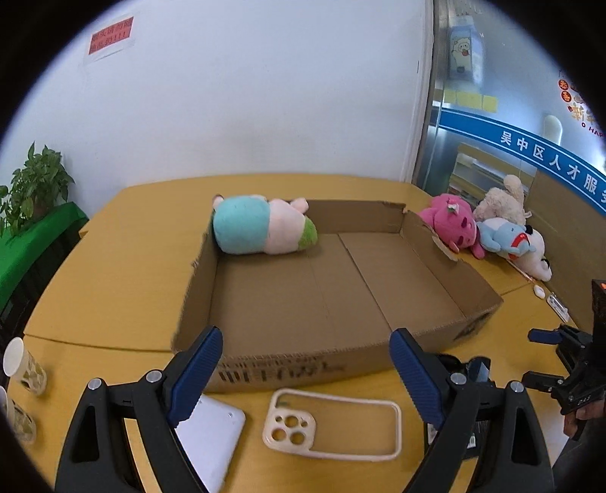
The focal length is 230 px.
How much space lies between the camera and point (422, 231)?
0.466 meters

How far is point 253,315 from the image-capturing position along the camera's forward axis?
0.317 m

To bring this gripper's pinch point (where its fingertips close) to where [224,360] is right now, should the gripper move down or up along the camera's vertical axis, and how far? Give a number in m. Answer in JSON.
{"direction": "down", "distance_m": 0.046}

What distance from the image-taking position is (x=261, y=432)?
195 millimetres

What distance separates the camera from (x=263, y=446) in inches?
7.16

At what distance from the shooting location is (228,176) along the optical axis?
844 mm

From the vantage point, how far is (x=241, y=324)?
0.301 meters

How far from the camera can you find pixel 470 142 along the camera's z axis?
0.706 metres

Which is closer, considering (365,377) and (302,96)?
(365,377)

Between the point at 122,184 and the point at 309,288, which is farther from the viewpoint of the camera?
the point at 122,184

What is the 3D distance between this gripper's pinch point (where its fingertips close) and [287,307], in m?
0.207

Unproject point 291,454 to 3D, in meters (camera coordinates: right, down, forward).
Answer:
(-0.013, 0.196, 0.178)

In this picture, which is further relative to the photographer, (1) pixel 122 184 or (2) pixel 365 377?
(1) pixel 122 184

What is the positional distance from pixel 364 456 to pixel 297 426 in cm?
8.1

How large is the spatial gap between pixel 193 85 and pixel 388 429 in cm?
107.3

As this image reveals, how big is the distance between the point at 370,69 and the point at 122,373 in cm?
119.3

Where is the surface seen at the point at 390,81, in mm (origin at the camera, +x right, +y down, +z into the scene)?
(378, -794, 745)

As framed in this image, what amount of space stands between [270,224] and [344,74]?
803 mm

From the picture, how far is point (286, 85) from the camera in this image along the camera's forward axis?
0.703 m

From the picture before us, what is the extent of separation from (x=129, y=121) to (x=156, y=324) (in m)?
0.872

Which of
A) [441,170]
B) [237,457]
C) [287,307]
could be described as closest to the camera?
[237,457]

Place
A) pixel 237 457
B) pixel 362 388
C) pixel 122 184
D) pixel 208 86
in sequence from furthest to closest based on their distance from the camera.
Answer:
pixel 122 184, pixel 208 86, pixel 362 388, pixel 237 457

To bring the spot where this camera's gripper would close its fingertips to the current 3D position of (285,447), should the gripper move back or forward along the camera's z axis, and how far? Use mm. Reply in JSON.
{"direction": "forward", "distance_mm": 47}

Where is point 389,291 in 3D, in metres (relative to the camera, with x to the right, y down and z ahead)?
(0.147, 0.050, 0.381)

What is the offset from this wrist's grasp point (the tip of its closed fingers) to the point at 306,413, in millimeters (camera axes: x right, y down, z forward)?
(2, 125, 80)

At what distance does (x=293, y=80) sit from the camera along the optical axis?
0.693 metres

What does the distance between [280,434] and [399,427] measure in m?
0.133
